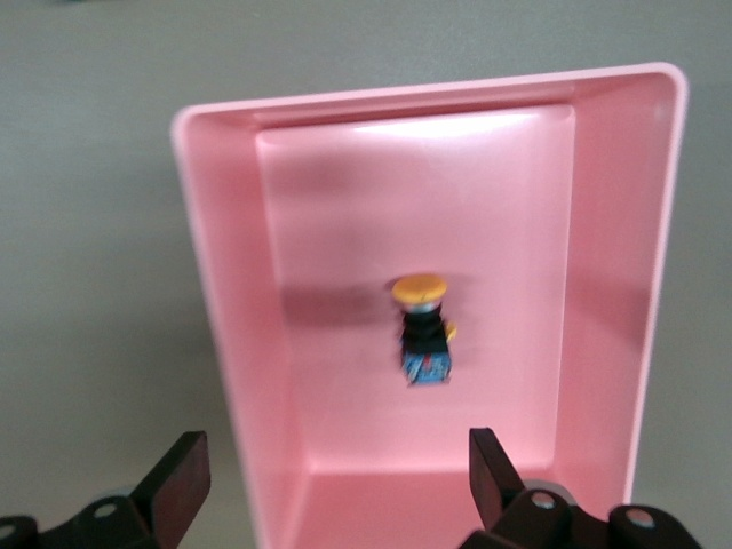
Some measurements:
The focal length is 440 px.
Compute the depth of the bin at 219,309 in camera coordinates. (Unit: cm) around 25.6 centimetres
Is the spot at 310,101 out past 50 centimetres from the camera? no
Distance of the toy figurine at 423,328 from the lens? (Unit: cm) around 32.8 centimetres
What is the distance between the camera and the spot at 694,120? (Unit: cm) around 29.3 centimetres
Straight-line distance, the bin at 219,309 to the spot at 286,136? (Unit: cm) around 13.4 centimetres
Determine the distance from the spot at 281,175 to the toy figurine at 423,328. (Unit: cm) around 15.3 centimetres
Please identify which of the spot at 281,175 and the spot at 58,395 is nearest the camera. the spot at 281,175
